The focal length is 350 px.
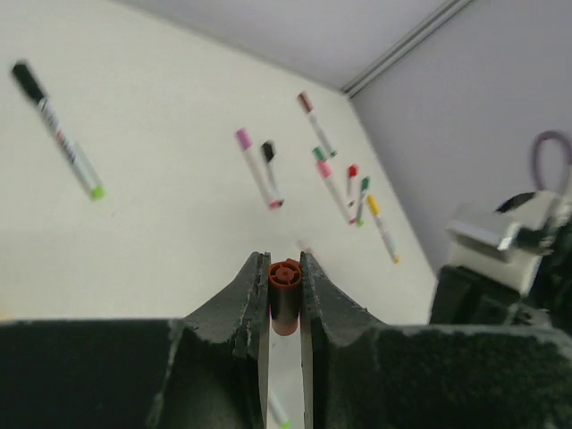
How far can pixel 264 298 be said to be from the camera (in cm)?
9.6

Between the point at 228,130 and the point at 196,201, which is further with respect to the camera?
the point at 228,130

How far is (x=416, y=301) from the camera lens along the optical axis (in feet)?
2.041

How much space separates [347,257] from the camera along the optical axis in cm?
53.1

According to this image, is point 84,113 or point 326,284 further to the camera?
point 84,113

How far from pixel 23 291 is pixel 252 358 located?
0.247 metres

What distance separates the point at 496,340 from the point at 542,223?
24.8cm

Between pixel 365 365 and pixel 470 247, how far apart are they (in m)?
0.264

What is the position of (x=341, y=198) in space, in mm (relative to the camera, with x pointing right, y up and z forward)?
(93, 32, 591)

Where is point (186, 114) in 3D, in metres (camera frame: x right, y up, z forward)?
(-0.121, 0.125, 0.423)

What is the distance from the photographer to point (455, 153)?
2.486 ft

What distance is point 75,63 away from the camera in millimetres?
346

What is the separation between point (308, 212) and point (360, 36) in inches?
17.81

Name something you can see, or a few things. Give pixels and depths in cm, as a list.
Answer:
- white table (162, 232): 33.5 cm
- stubby red cap (284, 299): 12.0 cm

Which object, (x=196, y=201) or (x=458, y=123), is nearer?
(x=196, y=201)

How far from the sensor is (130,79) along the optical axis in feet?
1.267

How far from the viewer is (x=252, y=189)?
1.475 feet

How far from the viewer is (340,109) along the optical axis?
2.448 ft
